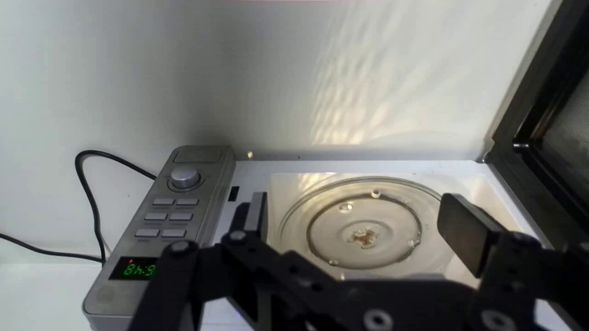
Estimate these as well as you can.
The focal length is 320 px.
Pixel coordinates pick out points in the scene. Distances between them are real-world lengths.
distance the point at (135, 44) to the point at (363, 75): 26.9 centimetres.
the point at (135, 44) observed depth: 36.6 centimetres.
the point at (297, 227) z-depth: 48.3 centimetres.
range to the point at (511, 78): 36.9 centimetres.
larger camera distance the point at (242, 167) or the point at (570, 178): The point at (242, 167).
the point at (399, 233) camera range: 48.3 centimetres.
depth of the point at (363, 75): 37.5 centimetres.
direct distance the point at (570, 178)–the point at (511, 78): 12.9 centimetres.
